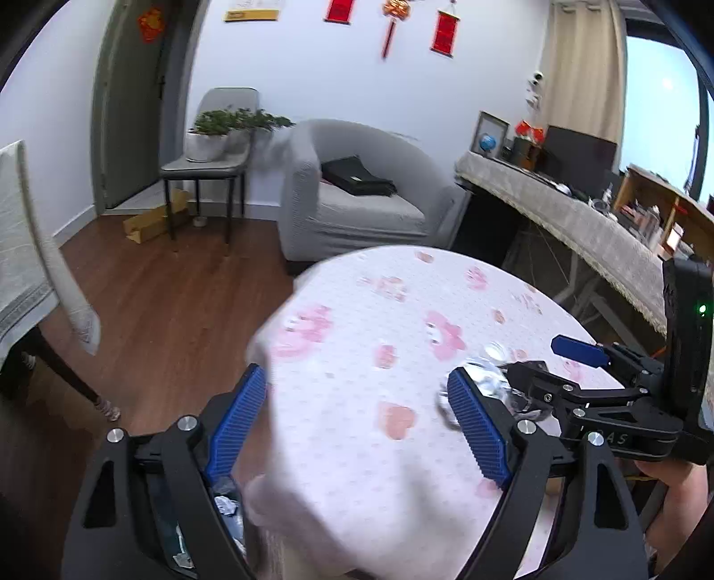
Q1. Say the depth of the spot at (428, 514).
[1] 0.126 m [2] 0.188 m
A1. [1] 0.126 m

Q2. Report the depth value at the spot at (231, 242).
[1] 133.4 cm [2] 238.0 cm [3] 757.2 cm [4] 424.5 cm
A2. [1] 133.4 cm

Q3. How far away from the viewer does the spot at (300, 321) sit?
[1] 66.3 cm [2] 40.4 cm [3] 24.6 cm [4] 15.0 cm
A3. [3] 24.6 cm

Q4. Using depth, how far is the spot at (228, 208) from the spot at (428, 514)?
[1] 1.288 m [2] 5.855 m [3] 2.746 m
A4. [1] 1.288 m

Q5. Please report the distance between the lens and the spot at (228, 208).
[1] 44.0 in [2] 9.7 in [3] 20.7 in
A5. [1] 44.0 in

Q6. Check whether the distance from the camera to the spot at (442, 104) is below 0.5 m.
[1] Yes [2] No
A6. [2] No

